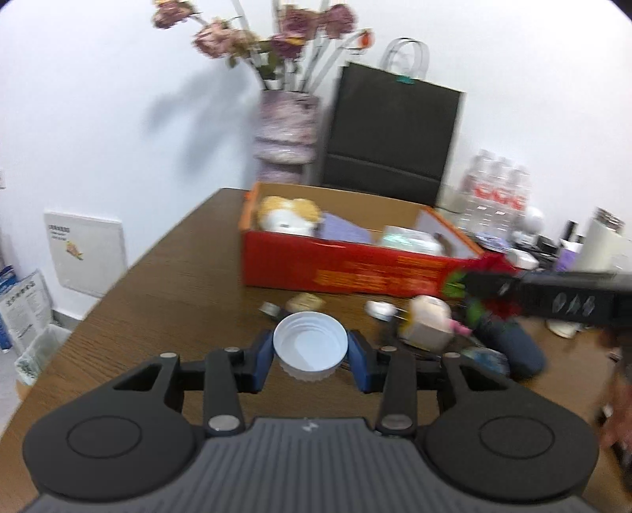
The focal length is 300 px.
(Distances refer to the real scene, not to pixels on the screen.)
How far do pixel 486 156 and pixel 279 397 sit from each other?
27.61 inches

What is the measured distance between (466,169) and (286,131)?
456 mm

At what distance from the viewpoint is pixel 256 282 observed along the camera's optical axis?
33.5 centimetres

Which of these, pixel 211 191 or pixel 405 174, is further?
pixel 211 191

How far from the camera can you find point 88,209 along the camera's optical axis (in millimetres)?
741

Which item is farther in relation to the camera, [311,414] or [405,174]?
[405,174]

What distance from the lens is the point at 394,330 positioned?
0.971 feet

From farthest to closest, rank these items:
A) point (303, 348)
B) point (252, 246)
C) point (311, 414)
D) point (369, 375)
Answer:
point (252, 246) → point (311, 414) → point (303, 348) → point (369, 375)

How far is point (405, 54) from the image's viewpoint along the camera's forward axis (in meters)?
0.525

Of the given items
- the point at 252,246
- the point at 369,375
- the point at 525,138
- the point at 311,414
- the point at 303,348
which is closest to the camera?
the point at 369,375

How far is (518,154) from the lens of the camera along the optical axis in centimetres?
60.4

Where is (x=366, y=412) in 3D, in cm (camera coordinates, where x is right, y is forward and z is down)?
(4.3, 21.2, 12.0)

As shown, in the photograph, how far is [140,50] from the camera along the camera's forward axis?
0.525m

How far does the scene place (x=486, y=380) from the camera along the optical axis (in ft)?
0.252

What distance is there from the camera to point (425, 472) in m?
0.041

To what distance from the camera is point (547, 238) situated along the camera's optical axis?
702 millimetres

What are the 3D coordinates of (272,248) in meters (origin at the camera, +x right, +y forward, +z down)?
(-0.043, 0.312, -0.016)

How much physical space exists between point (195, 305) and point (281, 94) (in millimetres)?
415

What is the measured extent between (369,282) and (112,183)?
79.4 cm

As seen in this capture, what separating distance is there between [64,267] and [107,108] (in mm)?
643

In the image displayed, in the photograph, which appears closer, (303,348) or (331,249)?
(303,348)

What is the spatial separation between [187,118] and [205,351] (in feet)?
2.041

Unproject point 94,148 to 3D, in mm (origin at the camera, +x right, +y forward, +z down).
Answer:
(-648, 649, -343)
